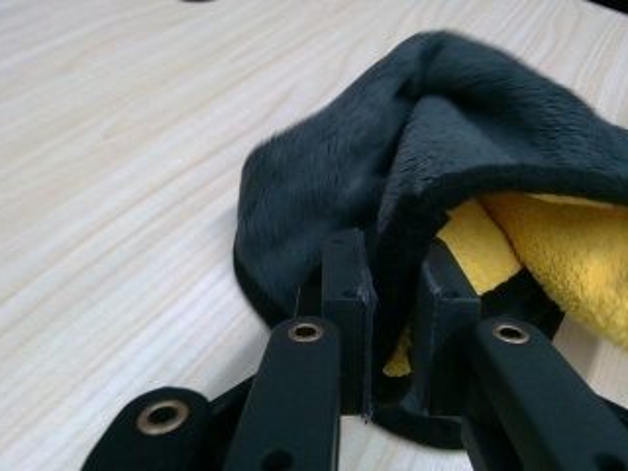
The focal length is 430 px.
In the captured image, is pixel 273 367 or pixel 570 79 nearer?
pixel 273 367

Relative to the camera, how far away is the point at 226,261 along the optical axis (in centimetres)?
19.2

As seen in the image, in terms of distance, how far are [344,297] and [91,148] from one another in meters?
0.206

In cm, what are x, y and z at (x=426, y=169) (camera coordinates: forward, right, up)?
(9.1, 2.4, 1.4)

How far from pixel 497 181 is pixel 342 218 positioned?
0.069 m

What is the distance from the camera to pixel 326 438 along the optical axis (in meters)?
0.050

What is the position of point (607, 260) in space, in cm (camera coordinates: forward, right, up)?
(10.8, 7.8, -0.7)

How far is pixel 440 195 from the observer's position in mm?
86

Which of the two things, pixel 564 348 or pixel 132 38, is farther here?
pixel 132 38

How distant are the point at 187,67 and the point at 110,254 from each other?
14.9 centimetres

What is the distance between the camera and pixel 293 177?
161mm

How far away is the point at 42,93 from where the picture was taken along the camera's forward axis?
25.9 cm

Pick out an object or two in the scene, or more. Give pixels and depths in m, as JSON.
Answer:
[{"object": "cloth", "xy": [475, 167], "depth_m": 0.087}]

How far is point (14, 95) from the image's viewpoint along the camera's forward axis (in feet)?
0.843

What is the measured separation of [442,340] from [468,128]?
62 millimetres

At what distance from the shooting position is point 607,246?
10.7 cm

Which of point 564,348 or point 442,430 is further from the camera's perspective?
point 564,348

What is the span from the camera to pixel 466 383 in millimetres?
73
